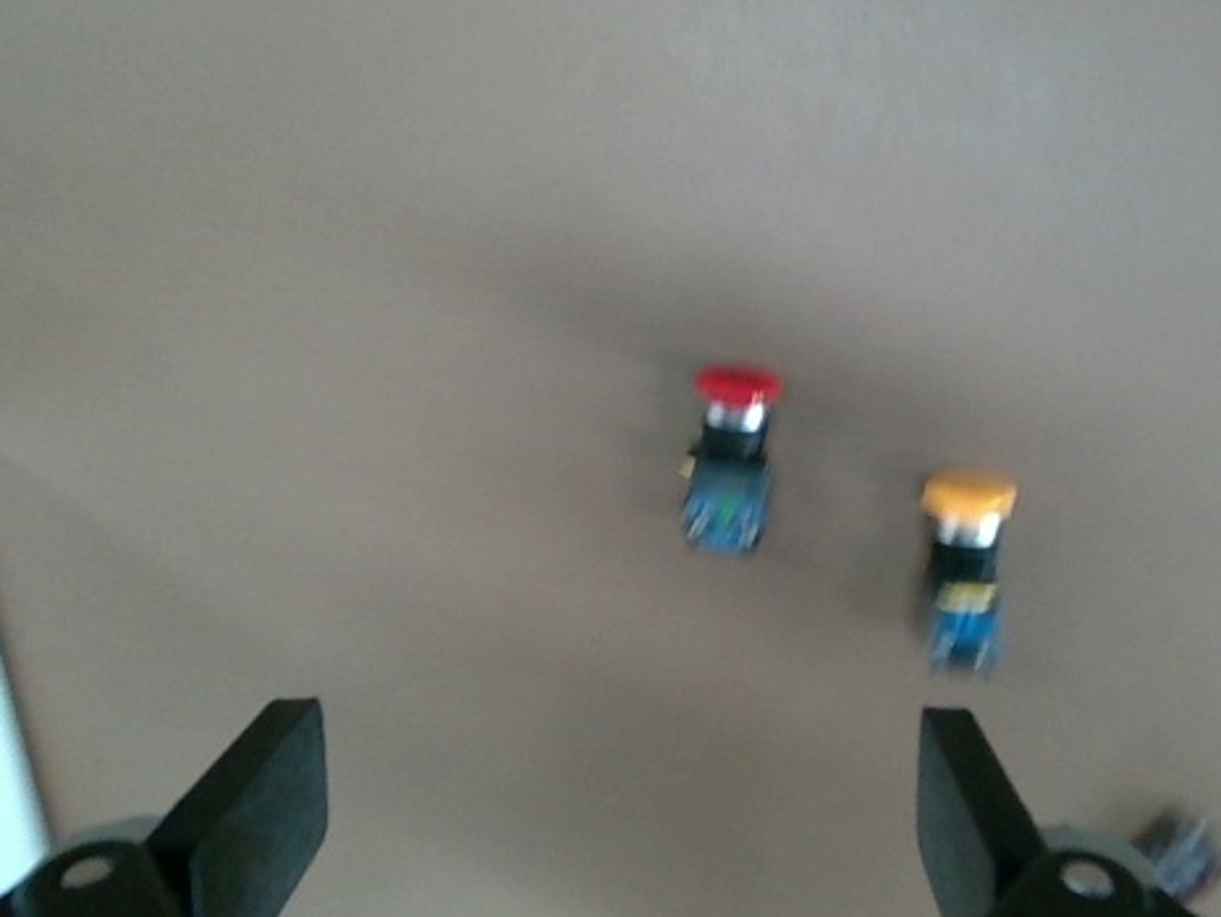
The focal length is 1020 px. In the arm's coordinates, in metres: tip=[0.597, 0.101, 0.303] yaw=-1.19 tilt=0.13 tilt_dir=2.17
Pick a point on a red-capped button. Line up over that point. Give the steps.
Red-capped button: at (734, 386)
Where the gripper would land: (746, 410)
Gap right in the image ≈ -0.004 m
Gap up in the image ≈ 0.010 m
Image right, in the arm's axes = (cos(yaw), sin(yaw)) = (cos(-1.19), sin(-1.19)) = (0.372, -0.928)
Image up, in the arm's axes = (-sin(yaw), cos(yaw)) = (0.928, 0.372)
Move = gap right × image right + gap up × image up = -0.004 × (0.372, -0.928) + 0.010 × (0.928, 0.372) = (0.008, 0.007) m
Target = tip + move = (0.597, 0.101) + (0.008, 0.007) = (0.605, 0.108) m
Distance to move = √(0.008² + 0.007²) = 0.011 m
Lined up before moving (within 0.02 m)? 0.011 < 0.02, so yes
